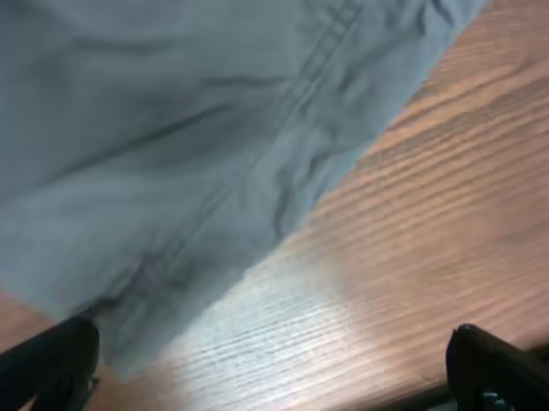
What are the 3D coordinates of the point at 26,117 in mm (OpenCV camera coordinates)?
(-128, -46, 191)

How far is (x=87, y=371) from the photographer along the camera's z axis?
9.3 cm

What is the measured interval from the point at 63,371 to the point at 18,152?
15.6 centimetres

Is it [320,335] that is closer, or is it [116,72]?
[116,72]

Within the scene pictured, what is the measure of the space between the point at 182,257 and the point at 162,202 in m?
0.034

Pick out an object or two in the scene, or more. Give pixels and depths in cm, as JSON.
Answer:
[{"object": "hem", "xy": [232, 234], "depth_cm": 21.9}]

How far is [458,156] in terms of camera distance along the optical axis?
237 mm

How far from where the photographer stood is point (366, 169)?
0.747 ft

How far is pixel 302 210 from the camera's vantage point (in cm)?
22.4

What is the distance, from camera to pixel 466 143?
237 mm

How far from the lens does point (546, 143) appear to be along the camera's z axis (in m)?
0.247

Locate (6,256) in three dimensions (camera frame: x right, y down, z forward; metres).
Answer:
(-0.145, 0.028, 0.200)

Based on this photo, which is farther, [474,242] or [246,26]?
[474,242]

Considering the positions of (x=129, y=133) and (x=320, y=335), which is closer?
(x=129, y=133)

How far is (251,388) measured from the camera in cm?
23.9

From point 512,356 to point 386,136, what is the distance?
171mm

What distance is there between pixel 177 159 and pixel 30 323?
12.5 centimetres

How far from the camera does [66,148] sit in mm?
197
